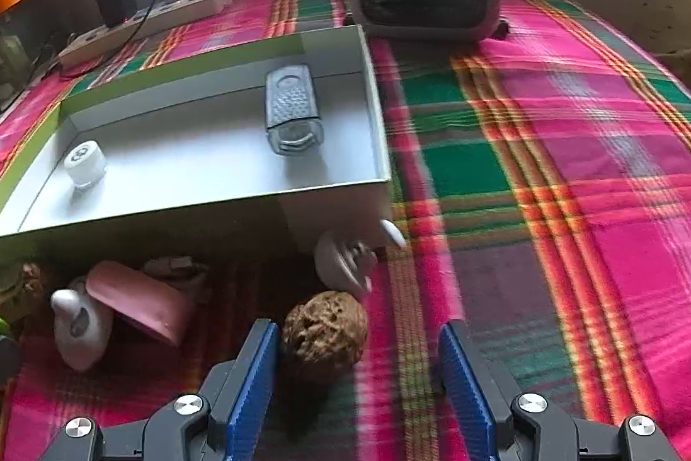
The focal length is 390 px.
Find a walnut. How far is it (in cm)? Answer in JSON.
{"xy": [325, 333], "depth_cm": 10.9}
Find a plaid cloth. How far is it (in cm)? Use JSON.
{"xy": [611, 248], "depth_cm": 14.1}
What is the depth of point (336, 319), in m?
0.111
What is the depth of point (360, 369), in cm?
12.5
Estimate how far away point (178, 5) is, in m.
0.384
